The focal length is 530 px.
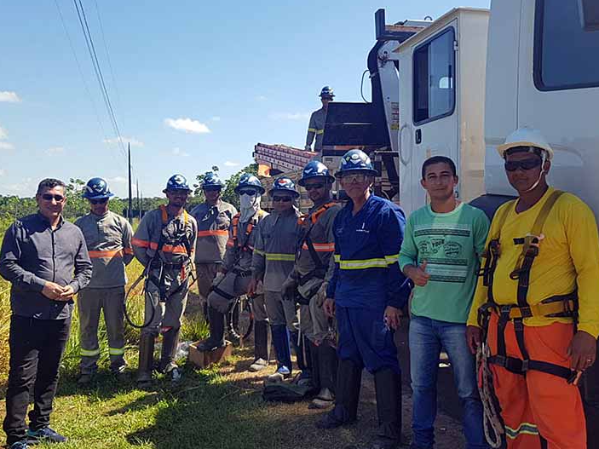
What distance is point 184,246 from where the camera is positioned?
5.60 metres

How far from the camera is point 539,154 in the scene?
265 cm

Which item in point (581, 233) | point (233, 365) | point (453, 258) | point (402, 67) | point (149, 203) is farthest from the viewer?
point (149, 203)

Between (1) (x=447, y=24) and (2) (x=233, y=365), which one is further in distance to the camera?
(2) (x=233, y=365)

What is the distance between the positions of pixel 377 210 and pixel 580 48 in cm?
159

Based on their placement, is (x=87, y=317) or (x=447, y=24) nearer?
(x=447, y=24)

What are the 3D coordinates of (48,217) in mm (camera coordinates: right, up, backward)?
(-1935, 53, -4007)

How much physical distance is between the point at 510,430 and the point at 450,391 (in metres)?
1.63

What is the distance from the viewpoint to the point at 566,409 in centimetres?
250

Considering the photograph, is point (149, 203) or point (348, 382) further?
point (149, 203)

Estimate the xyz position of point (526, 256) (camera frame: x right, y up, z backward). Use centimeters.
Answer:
(109, -16, -259)

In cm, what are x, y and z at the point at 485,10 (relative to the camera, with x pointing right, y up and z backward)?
(142, 163, -408)

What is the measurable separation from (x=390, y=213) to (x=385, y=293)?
57 cm

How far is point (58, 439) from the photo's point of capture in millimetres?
4009

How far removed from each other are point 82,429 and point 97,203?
7.27ft

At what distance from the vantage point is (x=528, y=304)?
2.58 meters

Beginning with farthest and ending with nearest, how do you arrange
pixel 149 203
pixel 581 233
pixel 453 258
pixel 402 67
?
pixel 149 203
pixel 402 67
pixel 453 258
pixel 581 233

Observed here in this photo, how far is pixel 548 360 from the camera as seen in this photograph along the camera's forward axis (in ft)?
8.34

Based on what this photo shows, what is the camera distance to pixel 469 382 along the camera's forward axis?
10.6 feet

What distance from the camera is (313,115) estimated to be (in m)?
9.33

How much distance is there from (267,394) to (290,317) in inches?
29.4

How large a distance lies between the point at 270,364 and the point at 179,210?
2025 millimetres

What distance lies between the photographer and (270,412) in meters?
4.54
